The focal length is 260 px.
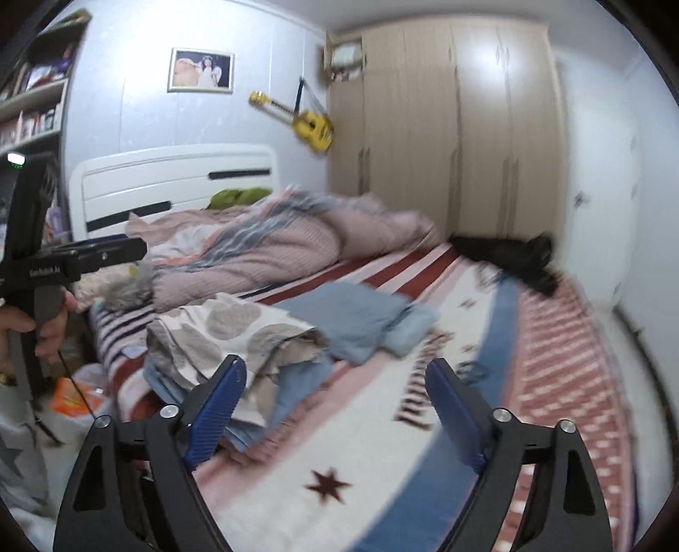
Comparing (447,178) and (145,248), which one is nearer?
(145,248)

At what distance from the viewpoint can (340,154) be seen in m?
2.275

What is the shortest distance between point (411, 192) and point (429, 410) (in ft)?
6.548

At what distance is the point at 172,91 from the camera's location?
105.0cm

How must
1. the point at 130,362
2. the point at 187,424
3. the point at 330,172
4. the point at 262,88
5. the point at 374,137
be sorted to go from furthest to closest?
the point at 330,172 > the point at 374,137 > the point at 262,88 > the point at 130,362 > the point at 187,424

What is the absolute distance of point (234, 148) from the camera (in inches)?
58.48

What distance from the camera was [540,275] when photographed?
2.314 ft

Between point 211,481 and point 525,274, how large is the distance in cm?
105.2

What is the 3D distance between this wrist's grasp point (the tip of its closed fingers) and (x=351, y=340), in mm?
373

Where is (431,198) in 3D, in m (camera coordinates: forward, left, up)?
(1.924, -0.793, 0.736)

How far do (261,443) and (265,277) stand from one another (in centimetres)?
61.3

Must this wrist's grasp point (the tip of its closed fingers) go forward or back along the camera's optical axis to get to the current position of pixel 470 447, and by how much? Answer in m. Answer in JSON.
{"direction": "back", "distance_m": 0.061}

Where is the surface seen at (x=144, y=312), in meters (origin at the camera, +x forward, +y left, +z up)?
(0.632, 0.569, -0.069)

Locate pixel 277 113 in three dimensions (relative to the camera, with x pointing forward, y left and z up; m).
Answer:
(1.769, 0.465, 1.457)

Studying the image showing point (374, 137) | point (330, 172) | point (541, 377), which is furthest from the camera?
point (330, 172)

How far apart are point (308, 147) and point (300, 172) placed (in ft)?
0.901

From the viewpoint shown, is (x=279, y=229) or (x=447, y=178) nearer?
(x=279, y=229)

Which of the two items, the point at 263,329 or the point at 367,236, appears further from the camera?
the point at 367,236

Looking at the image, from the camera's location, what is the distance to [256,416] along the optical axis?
0.804 ft

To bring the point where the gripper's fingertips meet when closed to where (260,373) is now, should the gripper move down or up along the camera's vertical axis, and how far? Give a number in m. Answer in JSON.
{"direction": "down", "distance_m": 0.057}

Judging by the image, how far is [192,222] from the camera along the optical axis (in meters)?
1.015

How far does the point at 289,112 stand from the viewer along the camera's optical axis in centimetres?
182.5

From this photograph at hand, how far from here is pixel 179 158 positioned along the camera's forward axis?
1189 mm

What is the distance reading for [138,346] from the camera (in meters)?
0.482

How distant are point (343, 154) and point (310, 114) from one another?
504mm

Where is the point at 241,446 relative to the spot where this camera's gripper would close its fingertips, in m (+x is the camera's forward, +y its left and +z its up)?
(0.108, 0.102, -0.136)

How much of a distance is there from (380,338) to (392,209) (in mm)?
1900
